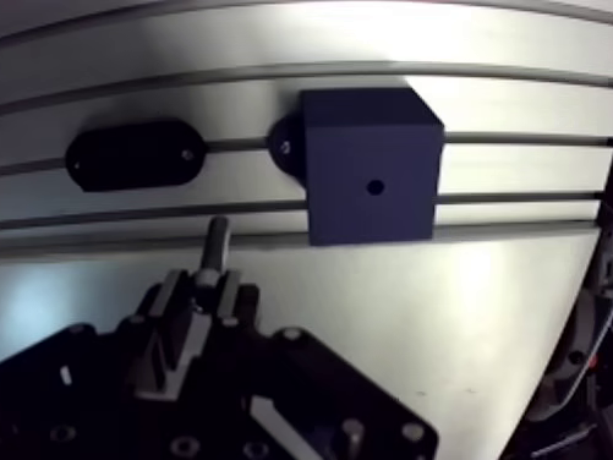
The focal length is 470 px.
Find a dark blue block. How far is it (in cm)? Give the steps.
Location: (373, 129)
Edge pixels: (307, 168), (439, 161)
Span in pixels = √((439 − 307)² + (168 − 161)²) = 132 px
True span ≈ 7.3 cm
Distance = focal length × true span ÷ span in pixels = 470 × 7.3 ÷ 132 = 26.0 cm
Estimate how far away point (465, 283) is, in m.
0.373
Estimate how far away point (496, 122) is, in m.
0.304
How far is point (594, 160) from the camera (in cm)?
31.8
